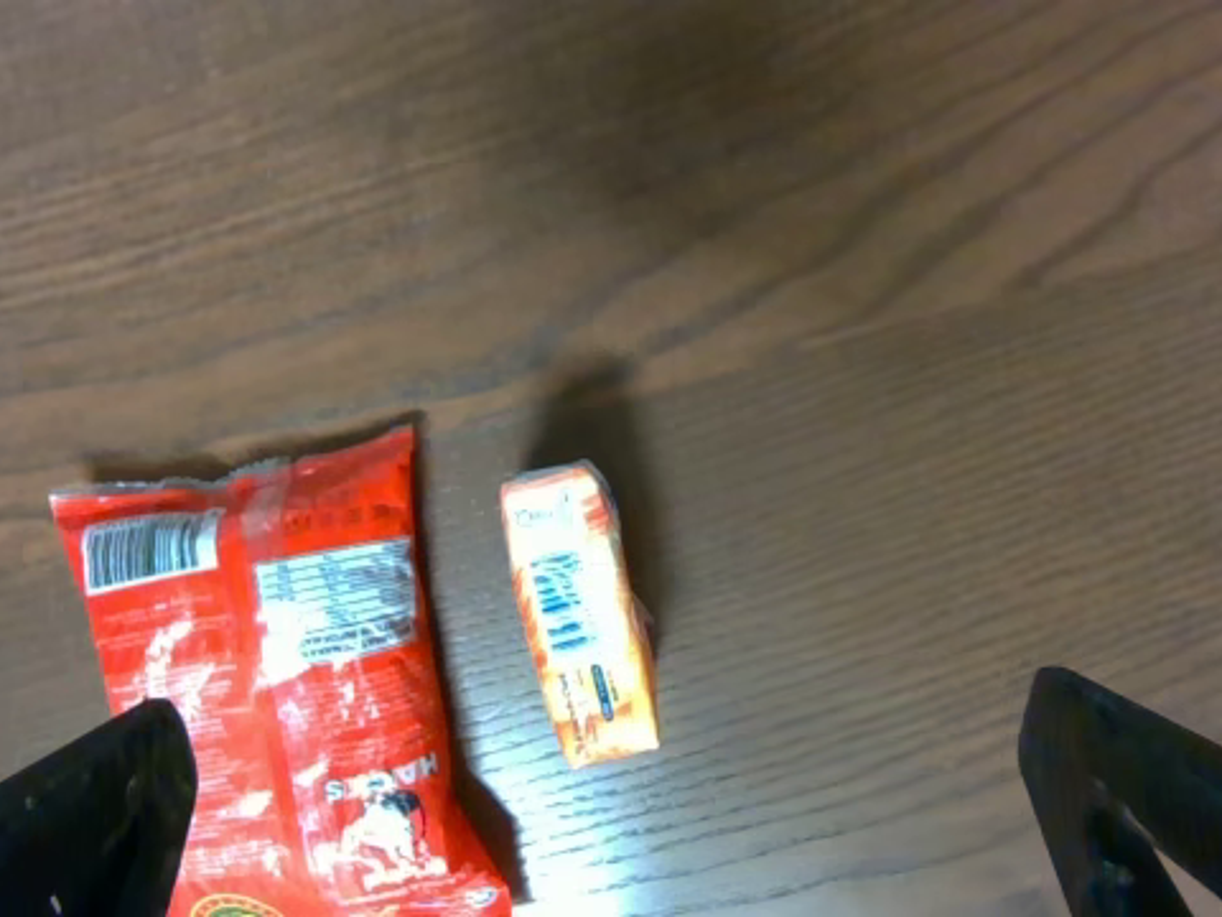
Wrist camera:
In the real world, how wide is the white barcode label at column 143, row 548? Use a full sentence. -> The breadth of the white barcode label at column 143, row 548 is about 0.8 inches.
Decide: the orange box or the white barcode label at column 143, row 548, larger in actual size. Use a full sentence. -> Comparing the orange box with the white barcode label at column 143, row 548 by longest dimension, the larger is the orange box.
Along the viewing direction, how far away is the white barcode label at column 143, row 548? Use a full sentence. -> The depth of the white barcode label at column 143, row 548 is 9.3 inches.
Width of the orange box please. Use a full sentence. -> The orange box has a width of 1.1 inches.
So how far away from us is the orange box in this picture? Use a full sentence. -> The picture puts the orange box at a depth of 8.2 inches.
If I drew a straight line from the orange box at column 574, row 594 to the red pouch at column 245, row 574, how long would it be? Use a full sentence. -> Between the orange box at column 574, row 594 and the red pouch at column 245, row 574, the distance is 3.8 inches.
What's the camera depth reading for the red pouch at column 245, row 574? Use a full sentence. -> Judging by eye, the red pouch at column 245, row 574 is 9.1 inches from the camera.
